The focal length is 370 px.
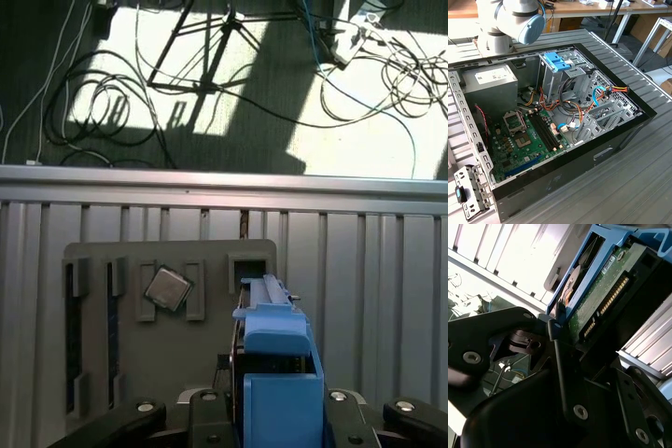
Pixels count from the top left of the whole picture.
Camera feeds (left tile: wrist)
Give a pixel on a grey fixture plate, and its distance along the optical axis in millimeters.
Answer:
(107, 374), 342 millimeters

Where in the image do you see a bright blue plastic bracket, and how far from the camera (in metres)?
(276, 379), 0.102 metres

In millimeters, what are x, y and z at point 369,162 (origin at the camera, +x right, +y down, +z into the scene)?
(489, -206, 1216)

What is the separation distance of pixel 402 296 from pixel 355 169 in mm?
929

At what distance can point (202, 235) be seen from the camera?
1.228 feet

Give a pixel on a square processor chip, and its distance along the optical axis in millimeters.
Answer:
(167, 288), 350 millimeters

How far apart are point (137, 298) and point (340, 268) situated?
201mm

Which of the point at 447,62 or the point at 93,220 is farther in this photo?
the point at 447,62

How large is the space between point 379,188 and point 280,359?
1.003 ft

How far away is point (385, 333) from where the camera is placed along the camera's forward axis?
0.363 m

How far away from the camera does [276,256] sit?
364mm

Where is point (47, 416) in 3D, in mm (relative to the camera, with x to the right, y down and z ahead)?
(-174, 190, 368)

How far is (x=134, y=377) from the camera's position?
357mm

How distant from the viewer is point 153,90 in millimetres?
1241

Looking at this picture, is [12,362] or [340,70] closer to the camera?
[12,362]

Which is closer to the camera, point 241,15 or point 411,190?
point 411,190

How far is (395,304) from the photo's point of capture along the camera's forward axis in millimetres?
364

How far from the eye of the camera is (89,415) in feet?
1.149

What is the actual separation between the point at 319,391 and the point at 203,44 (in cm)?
131.3

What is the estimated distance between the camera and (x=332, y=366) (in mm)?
362
